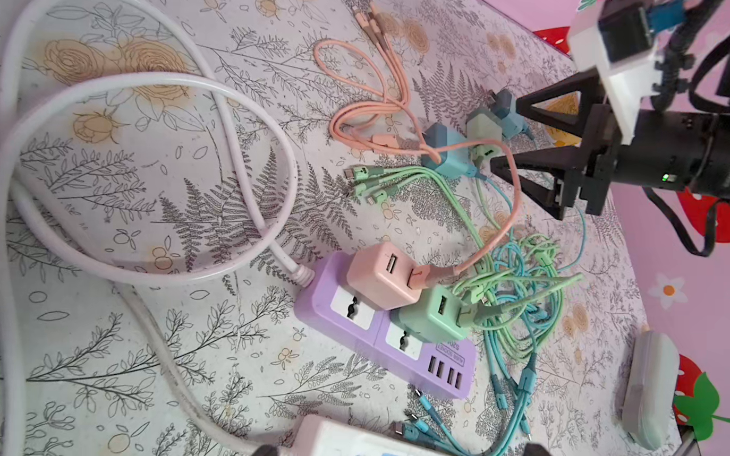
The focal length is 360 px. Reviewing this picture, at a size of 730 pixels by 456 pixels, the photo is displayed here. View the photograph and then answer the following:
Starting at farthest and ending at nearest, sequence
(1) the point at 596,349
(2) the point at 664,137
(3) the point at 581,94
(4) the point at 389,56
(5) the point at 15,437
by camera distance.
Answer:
(1) the point at 596,349
(4) the point at 389,56
(3) the point at 581,94
(2) the point at 664,137
(5) the point at 15,437

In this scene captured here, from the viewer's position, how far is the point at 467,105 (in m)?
0.461

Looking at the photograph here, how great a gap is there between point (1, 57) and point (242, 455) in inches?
9.67

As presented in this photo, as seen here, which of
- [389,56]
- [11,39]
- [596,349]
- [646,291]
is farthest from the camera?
[646,291]

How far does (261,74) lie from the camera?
0.311 m

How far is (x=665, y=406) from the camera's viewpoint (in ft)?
1.492

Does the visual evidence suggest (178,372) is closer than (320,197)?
Yes

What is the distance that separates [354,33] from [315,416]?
1.108 ft

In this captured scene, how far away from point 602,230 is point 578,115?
0.349 meters

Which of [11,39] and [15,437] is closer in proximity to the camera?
[15,437]

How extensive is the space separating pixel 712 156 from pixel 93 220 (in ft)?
1.345

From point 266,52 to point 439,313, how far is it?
24.5 cm

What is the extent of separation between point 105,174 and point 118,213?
2.3 cm

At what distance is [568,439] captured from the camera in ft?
1.263

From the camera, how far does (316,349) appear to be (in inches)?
10.39

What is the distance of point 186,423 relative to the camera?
21.2 cm

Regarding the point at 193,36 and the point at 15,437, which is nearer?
the point at 15,437

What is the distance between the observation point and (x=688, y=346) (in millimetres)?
588

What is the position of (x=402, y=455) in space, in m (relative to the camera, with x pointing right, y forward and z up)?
(0.028, 0.243, -0.153)

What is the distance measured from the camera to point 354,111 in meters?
0.342

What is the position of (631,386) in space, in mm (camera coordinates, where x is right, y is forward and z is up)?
(393, 469, -219)

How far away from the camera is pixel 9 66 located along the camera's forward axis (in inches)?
8.58

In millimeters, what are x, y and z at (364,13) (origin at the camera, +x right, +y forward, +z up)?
(2, 401, 211)
